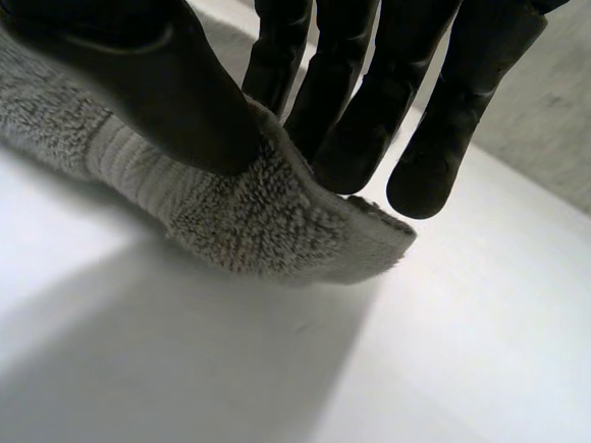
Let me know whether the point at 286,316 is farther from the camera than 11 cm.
Yes.

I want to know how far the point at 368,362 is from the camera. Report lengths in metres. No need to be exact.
Close to 0.16 m.

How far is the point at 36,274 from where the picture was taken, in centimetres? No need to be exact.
It's 12 cm away.

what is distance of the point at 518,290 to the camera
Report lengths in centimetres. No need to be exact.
27 cm, roughly.

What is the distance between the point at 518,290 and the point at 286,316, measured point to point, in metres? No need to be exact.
They're about 0.19 m apart.

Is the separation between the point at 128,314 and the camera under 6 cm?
No.

